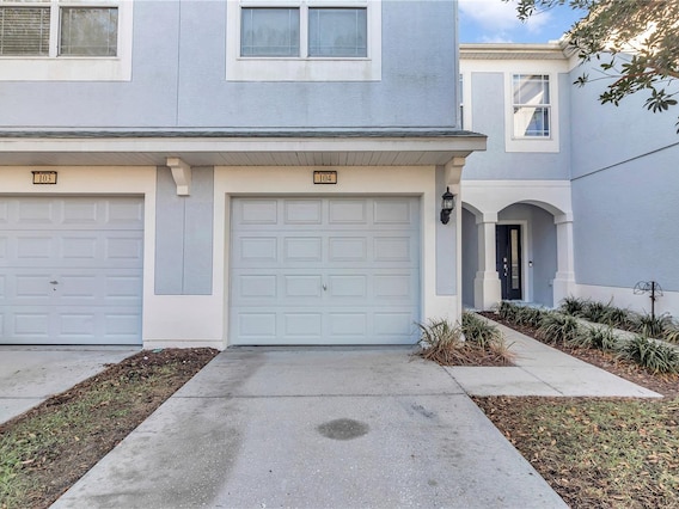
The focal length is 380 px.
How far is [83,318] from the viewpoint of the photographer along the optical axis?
6171mm

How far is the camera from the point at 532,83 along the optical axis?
10.2m

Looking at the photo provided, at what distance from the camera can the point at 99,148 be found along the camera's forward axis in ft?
17.2

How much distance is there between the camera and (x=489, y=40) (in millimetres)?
9874

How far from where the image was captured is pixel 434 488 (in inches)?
98.4

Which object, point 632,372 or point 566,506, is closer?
point 566,506

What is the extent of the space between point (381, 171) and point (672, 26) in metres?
3.57

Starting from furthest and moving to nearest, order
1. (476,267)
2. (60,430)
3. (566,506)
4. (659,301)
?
1. (476,267)
2. (659,301)
3. (60,430)
4. (566,506)

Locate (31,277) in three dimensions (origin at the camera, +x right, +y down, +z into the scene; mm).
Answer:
(-4925, 371, 6143)

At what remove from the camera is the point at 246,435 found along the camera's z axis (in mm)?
3213

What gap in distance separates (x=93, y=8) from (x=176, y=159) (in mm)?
2944

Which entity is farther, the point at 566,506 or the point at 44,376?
the point at 44,376

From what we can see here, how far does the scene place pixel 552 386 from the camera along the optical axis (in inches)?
174

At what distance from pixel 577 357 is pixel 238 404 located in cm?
504

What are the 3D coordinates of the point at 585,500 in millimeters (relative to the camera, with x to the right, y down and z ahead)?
(1551, 1549, 2386)

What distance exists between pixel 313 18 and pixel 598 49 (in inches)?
163

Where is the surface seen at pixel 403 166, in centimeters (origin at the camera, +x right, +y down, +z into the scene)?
(101, -138, 596)

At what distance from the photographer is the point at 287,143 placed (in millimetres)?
5249

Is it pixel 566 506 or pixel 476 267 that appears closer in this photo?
pixel 566 506

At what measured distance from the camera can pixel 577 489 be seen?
249 centimetres

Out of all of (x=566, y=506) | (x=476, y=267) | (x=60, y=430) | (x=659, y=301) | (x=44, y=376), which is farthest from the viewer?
(x=476, y=267)

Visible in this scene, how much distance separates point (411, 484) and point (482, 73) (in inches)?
414

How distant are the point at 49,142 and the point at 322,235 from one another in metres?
3.97
